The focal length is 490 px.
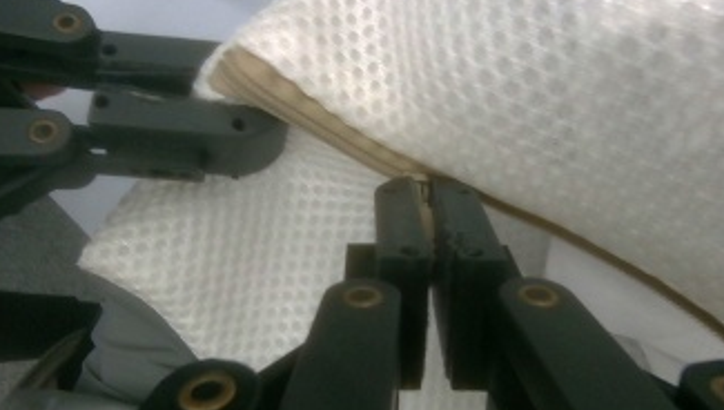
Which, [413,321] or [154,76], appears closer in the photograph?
[413,321]

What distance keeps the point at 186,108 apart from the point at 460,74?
63 millimetres

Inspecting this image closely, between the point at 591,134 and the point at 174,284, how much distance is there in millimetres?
113

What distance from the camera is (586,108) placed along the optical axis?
94mm

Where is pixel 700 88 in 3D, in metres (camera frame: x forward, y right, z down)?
(0.083, 0.060, -0.021)

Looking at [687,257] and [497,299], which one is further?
[687,257]

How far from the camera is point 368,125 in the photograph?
11.5cm

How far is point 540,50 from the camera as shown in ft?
0.308

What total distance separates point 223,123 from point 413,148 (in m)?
0.046

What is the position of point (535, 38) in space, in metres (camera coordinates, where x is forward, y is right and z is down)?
(0.094, 0.035, -0.033)

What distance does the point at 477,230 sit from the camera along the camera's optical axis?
81mm

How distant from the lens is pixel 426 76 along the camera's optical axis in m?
0.107

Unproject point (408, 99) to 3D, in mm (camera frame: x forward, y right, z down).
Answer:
(111, 11, -25)

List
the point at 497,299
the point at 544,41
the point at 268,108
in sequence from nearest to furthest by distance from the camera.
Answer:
the point at 497,299 < the point at 544,41 < the point at 268,108

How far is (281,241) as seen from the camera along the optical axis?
143 mm

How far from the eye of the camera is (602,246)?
0.119 metres

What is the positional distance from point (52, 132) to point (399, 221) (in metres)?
0.075

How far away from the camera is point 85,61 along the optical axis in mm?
115

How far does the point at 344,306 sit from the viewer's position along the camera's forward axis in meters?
0.069

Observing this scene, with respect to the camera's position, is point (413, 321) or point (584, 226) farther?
point (584, 226)

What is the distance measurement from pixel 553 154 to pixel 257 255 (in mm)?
86

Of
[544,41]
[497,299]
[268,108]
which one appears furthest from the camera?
[268,108]

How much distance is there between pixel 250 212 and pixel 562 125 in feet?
0.286
